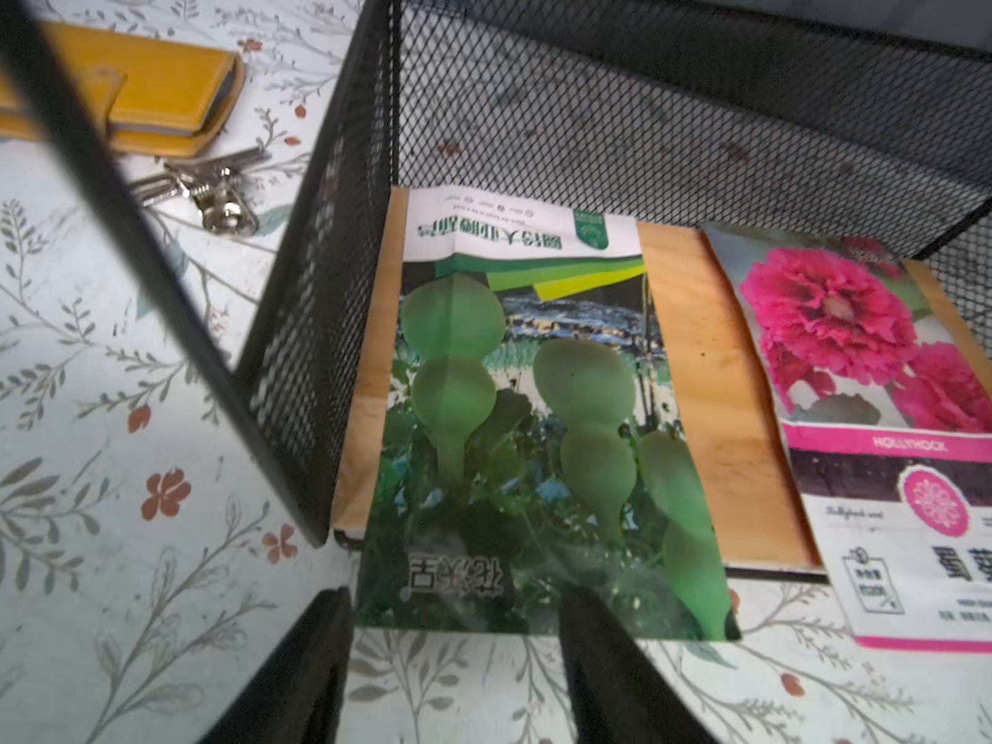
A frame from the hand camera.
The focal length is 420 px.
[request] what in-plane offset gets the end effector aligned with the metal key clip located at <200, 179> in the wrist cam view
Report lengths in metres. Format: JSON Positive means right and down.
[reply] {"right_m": -0.124, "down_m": -0.074}
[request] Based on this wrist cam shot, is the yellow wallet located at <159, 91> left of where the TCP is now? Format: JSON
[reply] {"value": true}
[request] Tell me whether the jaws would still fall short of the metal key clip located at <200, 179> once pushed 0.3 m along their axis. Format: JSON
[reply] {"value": false}
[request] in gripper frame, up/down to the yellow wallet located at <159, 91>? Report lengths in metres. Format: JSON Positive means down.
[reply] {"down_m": -0.111}
